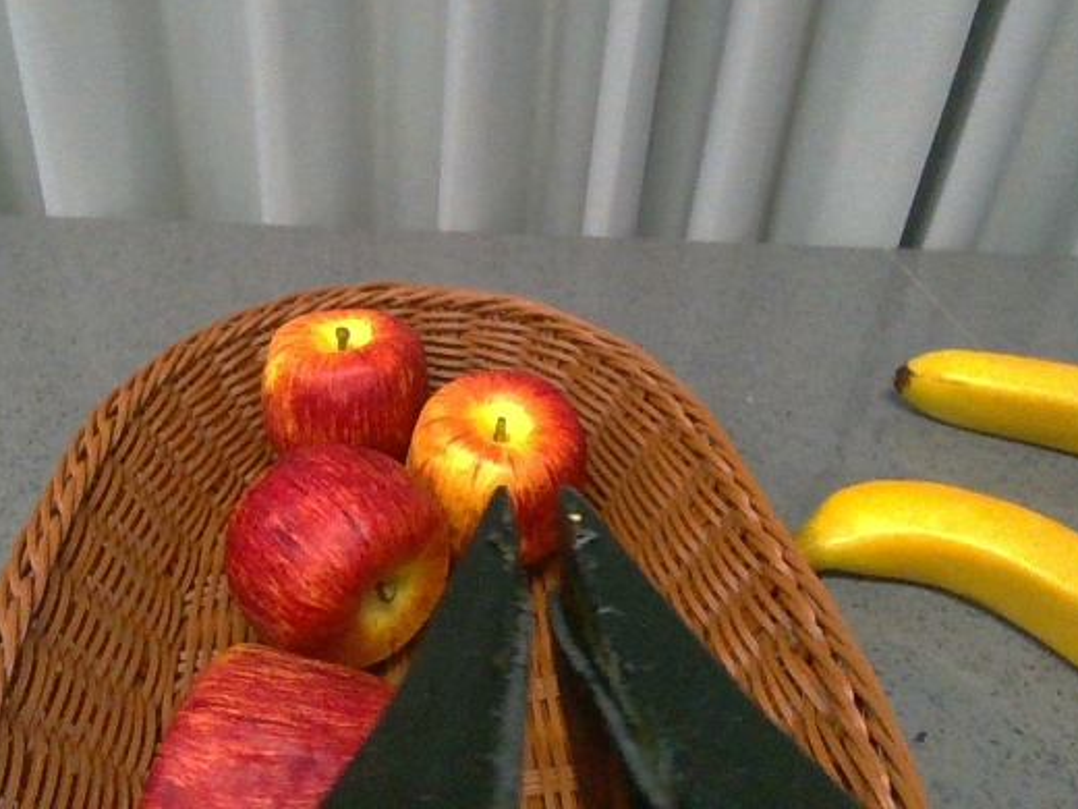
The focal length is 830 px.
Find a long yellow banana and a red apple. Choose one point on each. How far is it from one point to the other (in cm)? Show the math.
Long yellow banana: pixel (1027, 399), depth: about 40.3 cm
Red apple: pixel (496, 426), depth: about 30.1 cm
Offset in the image plane: about 26.8 cm
Depth offset = 40.3 - 30.1 = 10.2 cm
Distance = sqrt(offset in the image plane^2 + depth offset^2) = sqrt(26.8^2 + 10.2^2) = 28.7 cm
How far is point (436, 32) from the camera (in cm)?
56.6
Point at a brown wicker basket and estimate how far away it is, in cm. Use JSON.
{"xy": [108, 606], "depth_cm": 26.7}
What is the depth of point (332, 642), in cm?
24.6
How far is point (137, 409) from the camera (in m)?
0.320
